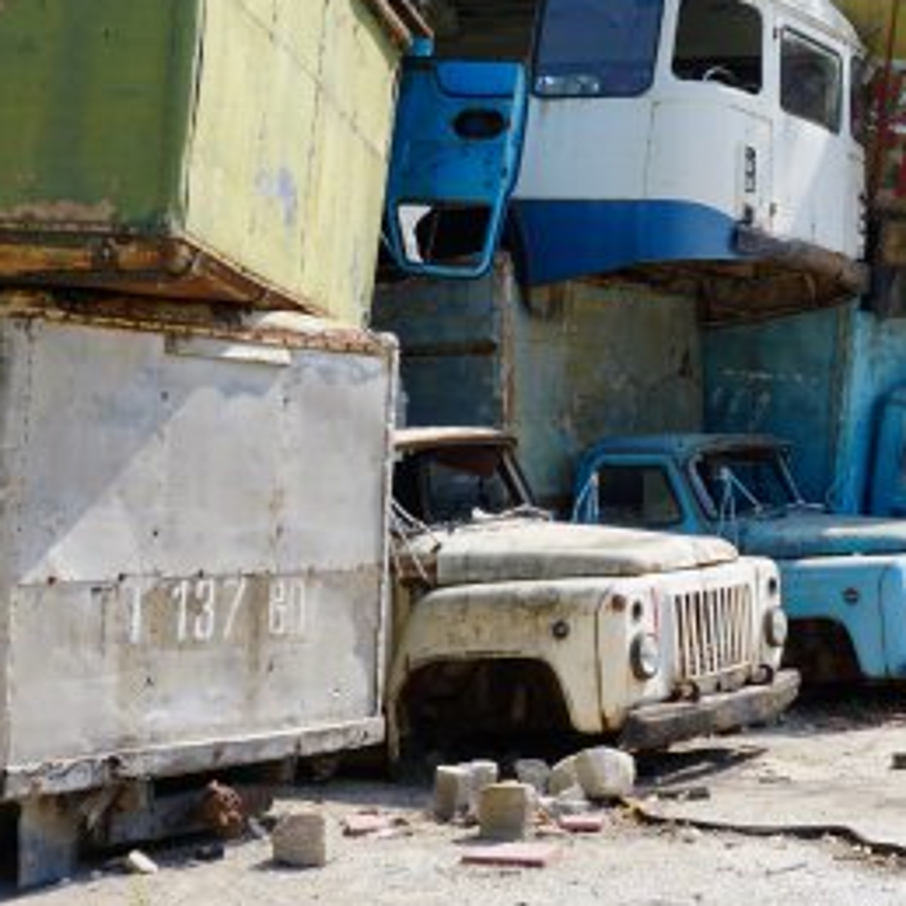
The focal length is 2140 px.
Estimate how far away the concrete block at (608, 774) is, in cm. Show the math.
Opposite edges: (574, 773), (636, 773)
Physical size ≈ 24.5 cm
Size in pixels = 636 − 574 = 62 px
Depth = focal length × physical size ÷ size in pixels = 2140 × 24.5 ÷ 62 = 845.6 cm
